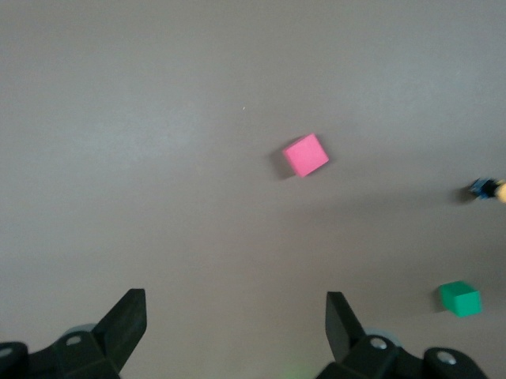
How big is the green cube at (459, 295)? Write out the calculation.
Actual size: about 6.9 cm
Edge pixels: (456, 282), (465, 315)
Size in pixels = sqrt((465 - 456)^2 + (315 - 282)^2) = 34 px
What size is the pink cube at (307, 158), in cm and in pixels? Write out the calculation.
Actual size: about 6.3 cm
Edge pixels: (296, 140), (315, 169)
Size in pixels = sqrt((315 - 296)^2 + (169 - 140)^2) = 35 px
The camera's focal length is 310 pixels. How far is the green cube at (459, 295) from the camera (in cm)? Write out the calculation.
Depth = focal length * actual size / size in pixels = 310 * 6.9 / 34 = 62.9 cm
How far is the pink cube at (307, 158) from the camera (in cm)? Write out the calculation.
Depth = focal length * actual size / size in pixels = 310 * 6.3 / 35 = 55.8 cm
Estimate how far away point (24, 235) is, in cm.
62.9
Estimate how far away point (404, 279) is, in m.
0.668
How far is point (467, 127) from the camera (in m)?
0.624
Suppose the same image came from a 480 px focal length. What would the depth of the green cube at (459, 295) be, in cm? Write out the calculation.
Depth = focal length * actual size / size in pixels = 480 * 6.9 / 34 = 97.4 cm
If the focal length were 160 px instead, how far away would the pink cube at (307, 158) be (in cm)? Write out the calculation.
Depth = focal length * actual size / size in pixels = 160 * 6.3 / 35 = 28.8 cm
